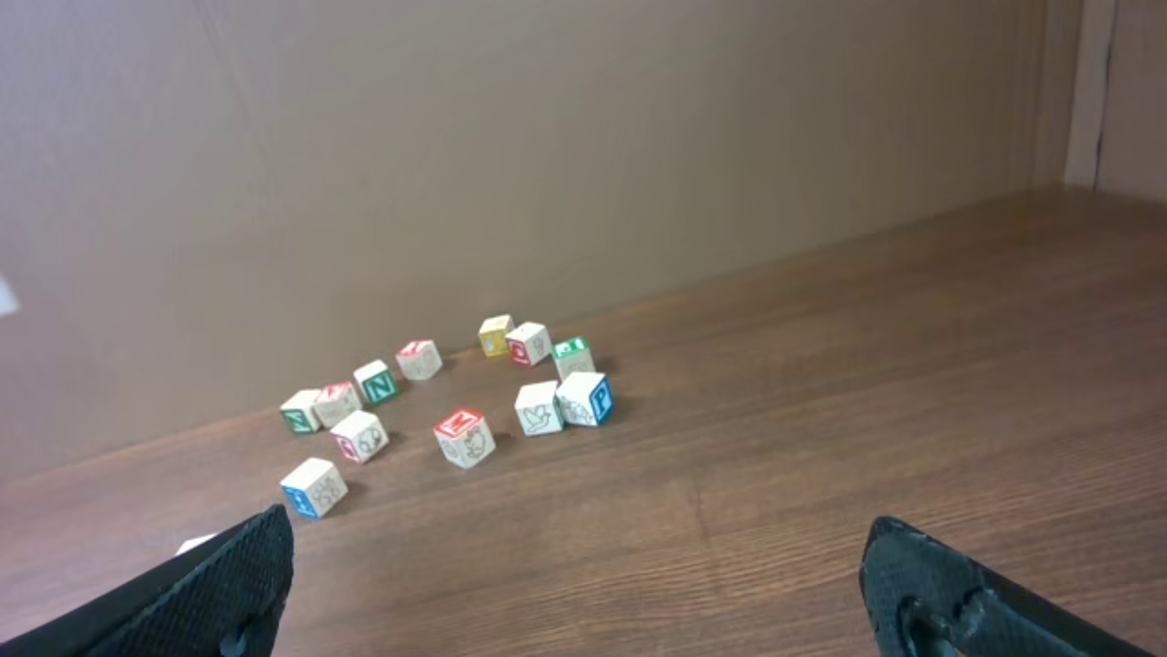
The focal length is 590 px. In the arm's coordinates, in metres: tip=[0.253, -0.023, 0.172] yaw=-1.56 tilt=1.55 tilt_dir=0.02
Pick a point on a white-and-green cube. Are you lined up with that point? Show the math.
White-and-green cube: at (573, 354)
Going straight down, the gripper lands: below the picture
Error right in the picture ≈ -0.049 m
Error up in the picture ≈ 0.371 m
Picture right, in the arm's axes = (cos(yaw), sin(yaw)) = (cos(-1.56), sin(-1.56)) = (0.011, -1.000)
Picture up, in the arm's axes = (-sin(yaw), cos(yaw)) = (1.000, 0.011)
Move = error right × picture right + error up × picture up = -0.049 × (0.011, -1.000) + 0.371 × (1.000, 0.011) = (0.370, 0.053) m
Goal = tip + move = (0.253, -0.023) + (0.370, 0.053) = (0.623, 0.030) m
Distance to move = √(0.370² + 0.053²) = 0.374 m
Lined up (within 0.02 m)? 0.374 ≥ 0.02, so no
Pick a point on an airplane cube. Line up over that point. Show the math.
Airplane cube: at (314, 486)
Going straight down, the gripper lands: below the picture
Error right in the picture ≈ -0.246 m
Error up in the picture ≈ 0.268 m
Picture right, in the arm's axes = (cos(yaw), sin(yaw)) = (cos(-1.56), sin(-1.56)) = (0.011, -1.000)
Picture up, in the arm's axes = (-sin(yaw), cos(yaw)) = (1.000, 0.011)
Move = error right × picture right + error up × picture up = -0.246 × (0.011, -1.000) + 0.268 × (1.000, 0.011) = (0.265, 0.249) m
Goal = tip + move = (0.253, -0.023) + (0.265, 0.249) = (0.518, 0.226) m
Distance to move = √(0.265² + 0.249²) = 0.364 m
Lined up to begin with (within 0.02 m)? 0.364 ≥ 0.02, so no
